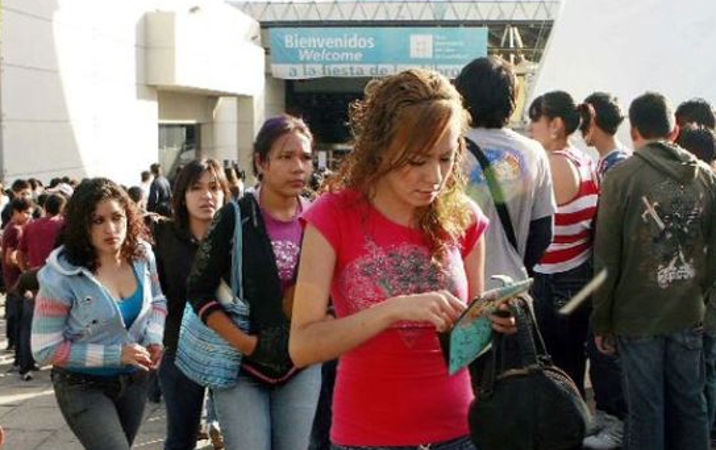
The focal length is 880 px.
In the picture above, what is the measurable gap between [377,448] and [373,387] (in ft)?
0.52

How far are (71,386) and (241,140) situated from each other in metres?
32.1

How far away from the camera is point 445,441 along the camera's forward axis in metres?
2.32

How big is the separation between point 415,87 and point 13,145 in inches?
718

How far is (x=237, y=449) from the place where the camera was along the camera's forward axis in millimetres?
3450

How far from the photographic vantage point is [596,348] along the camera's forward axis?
16.1 feet

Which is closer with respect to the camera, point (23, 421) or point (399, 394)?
point (399, 394)

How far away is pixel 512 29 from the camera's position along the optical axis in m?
39.5

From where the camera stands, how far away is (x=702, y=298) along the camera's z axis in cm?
415

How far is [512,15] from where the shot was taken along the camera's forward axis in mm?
39248

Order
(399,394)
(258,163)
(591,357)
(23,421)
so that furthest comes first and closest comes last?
(23,421), (591,357), (258,163), (399,394)

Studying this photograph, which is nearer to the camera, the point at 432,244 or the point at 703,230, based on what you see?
the point at 432,244

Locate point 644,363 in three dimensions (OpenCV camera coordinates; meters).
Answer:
(1.34, 0.65, 4.15)

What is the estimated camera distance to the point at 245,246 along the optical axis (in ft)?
11.6

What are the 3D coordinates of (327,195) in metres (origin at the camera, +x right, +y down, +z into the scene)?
(-0.08, -0.08, 2.34)

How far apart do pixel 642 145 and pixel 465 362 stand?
2463mm

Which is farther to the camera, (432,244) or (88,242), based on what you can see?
(88,242)

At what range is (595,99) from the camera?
5181 mm

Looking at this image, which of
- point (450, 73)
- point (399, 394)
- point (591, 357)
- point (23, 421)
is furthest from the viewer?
point (450, 73)

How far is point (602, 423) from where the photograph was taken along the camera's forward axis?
17.8 ft

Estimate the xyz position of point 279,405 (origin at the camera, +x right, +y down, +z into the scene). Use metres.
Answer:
(-0.32, 0.74, 3.58)

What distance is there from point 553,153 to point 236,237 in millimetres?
2010

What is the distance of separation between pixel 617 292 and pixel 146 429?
373cm
